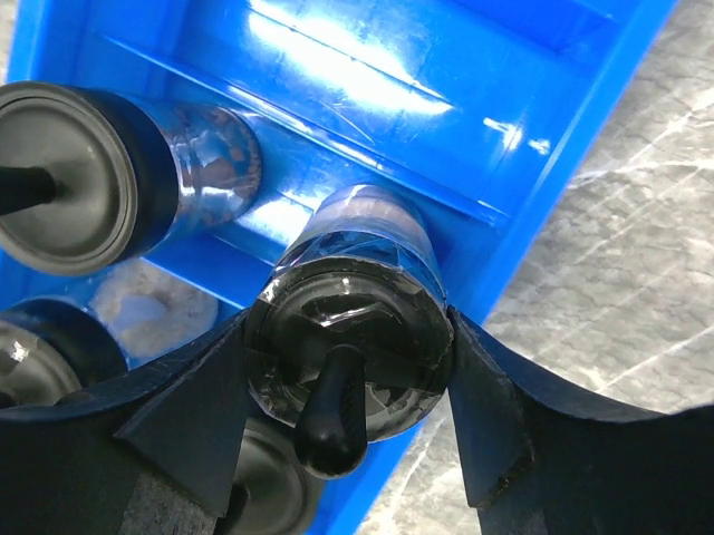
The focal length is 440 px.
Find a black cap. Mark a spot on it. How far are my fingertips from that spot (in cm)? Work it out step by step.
Where the fingertips would meet: pixel (349, 319), depth ≈ 14.9 cm
Black cap: pixel (109, 205), depth ≈ 13.5 cm
Ahead = object depth − fingertip depth = 13.5 − 14.9 = -1.4 cm
Right of the fingertips ≈ -7.4 cm
Down from the fingertips ≈ -3.7 cm
Total distance = √(ahead² + right² + down²) = √((-1.4)² + (-7.4)² + (-3.7)²) = 8.4 cm
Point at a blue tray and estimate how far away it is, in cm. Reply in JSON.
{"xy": [464, 105], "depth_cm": 21.9}
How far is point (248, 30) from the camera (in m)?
0.223
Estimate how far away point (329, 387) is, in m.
0.100
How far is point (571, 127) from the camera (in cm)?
14.3
